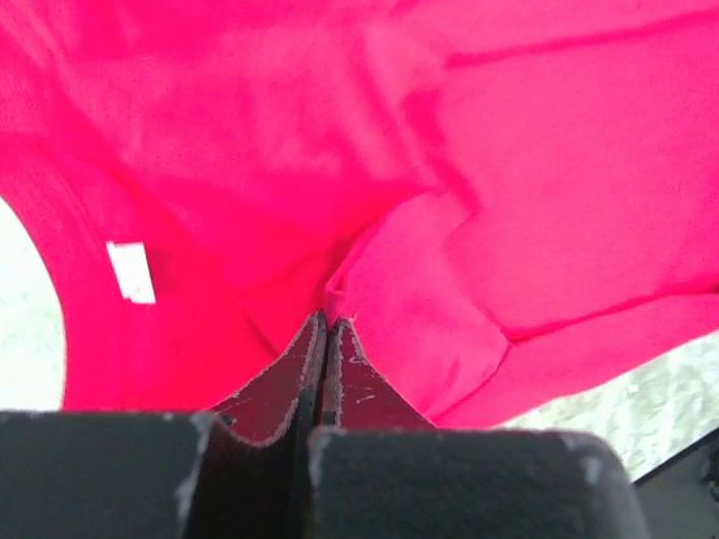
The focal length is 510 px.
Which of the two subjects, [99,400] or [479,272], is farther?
[479,272]

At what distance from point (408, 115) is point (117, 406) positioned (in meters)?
0.213

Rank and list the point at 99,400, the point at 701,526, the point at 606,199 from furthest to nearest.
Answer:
the point at 701,526, the point at 606,199, the point at 99,400

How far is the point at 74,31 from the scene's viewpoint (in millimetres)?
213

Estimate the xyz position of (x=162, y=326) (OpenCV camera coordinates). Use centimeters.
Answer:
(-9.6, 2.8, 24.6)

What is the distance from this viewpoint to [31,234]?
0.740 ft

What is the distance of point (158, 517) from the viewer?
3.0 centimetres

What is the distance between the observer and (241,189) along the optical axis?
251mm

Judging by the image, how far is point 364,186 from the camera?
277 millimetres

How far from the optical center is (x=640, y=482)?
405 millimetres

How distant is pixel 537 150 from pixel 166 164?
234 mm

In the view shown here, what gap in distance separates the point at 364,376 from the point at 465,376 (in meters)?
0.213

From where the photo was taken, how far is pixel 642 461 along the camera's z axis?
1.321 feet

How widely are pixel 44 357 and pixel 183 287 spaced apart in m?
0.070

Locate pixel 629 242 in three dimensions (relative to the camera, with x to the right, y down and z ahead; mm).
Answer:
(198, -20, 374)

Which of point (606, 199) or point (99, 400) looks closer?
point (99, 400)

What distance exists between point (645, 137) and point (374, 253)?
241 millimetres

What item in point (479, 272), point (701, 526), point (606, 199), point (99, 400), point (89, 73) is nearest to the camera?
point (89, 73)

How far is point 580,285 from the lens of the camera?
36.0 centimetres

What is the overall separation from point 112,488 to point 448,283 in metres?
0.276

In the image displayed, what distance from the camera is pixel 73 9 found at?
0.212m

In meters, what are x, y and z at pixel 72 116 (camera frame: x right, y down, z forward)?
(-0.125, -0.067, 0.218)

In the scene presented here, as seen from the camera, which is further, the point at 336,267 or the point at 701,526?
the point at 701,526
